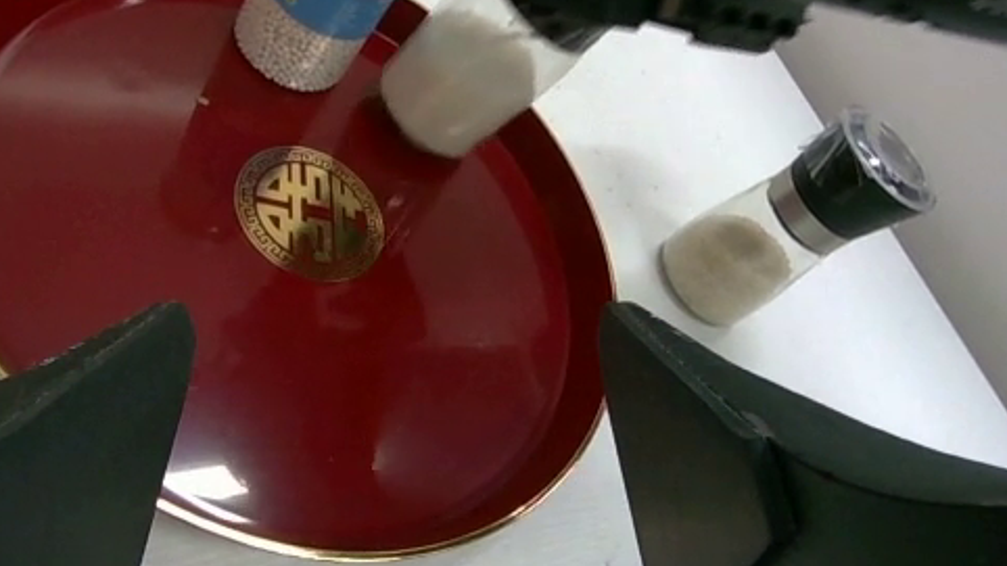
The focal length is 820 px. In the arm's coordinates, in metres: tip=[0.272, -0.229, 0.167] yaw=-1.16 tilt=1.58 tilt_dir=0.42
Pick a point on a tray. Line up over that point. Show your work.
Tray: at (80, 199)
Where the gripper would land: (152, 559)
Gap right in the picture ≈ -0.054 m
Gap up in the picture ≈ 0.121 m
Picture right, in the arm's axes = (cos(yaw), sin(yaw)) = (cos(-1.16), sin(-1.16)) = (0.399, -0.917)
Picture up, in the arm's axes = (-sin(yaw), cos(yaw)) = (0.917, 0.399)
Move = gap right · picture right + gap up · picture up = -0.054 · (0.399, -0.917) + 0.121 · (0.917, 0.399) = (0.089, 0.098) m
New position = tip + move = (0.272, -0.229) + (0.089, 0.098) = (0.361, -0.131) m
Length of the move = √(0.089² + 0.098²) = 0.132 m
Already lined up (within 0.02 m)? 0.132 ≥ 0.02, so no
